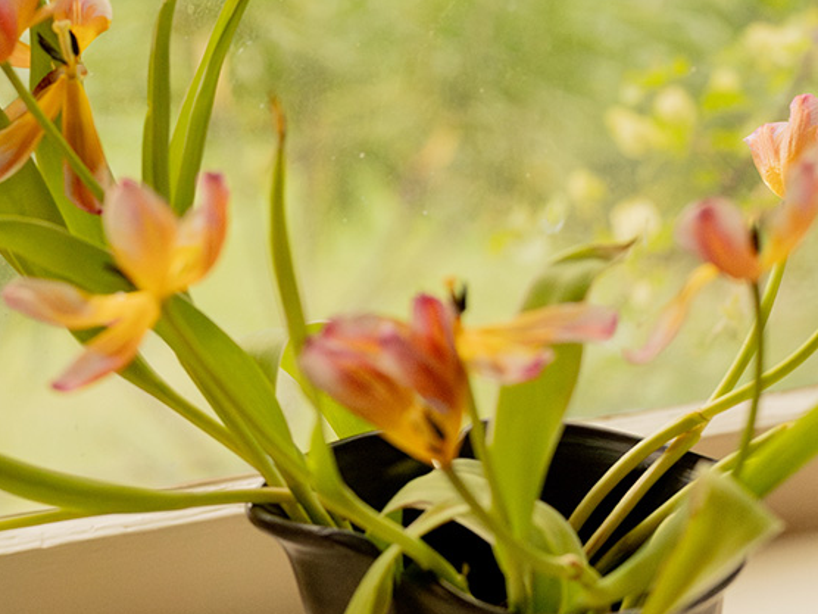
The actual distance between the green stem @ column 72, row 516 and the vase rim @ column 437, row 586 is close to 0.12 metres.
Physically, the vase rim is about 0.15 metres in length.
